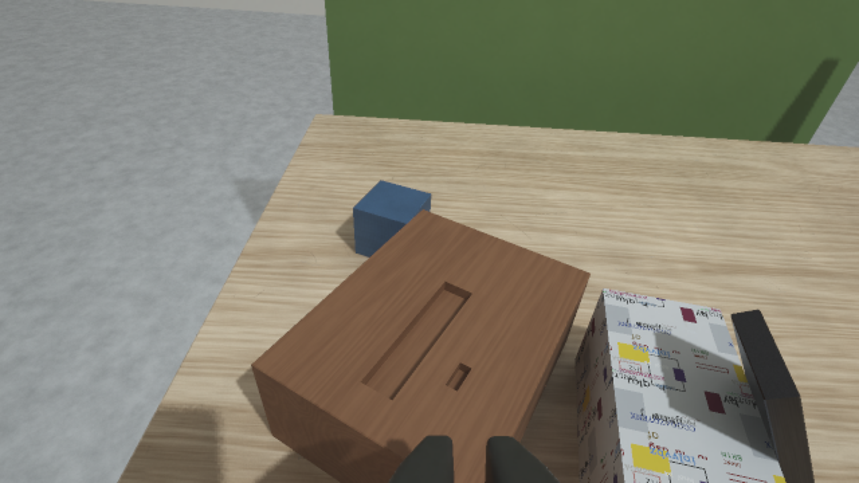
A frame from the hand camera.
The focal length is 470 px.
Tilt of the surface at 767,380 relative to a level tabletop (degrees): 33 deg
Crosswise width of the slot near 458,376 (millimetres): 6 millimetres
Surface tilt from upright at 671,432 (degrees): 90 deg
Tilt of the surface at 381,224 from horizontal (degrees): 89 deg
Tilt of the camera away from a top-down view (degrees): 52 deg
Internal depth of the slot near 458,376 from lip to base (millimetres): 5 millimetres
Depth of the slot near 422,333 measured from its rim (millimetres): 6 millimetres
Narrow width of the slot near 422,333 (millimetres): 17 millimetres
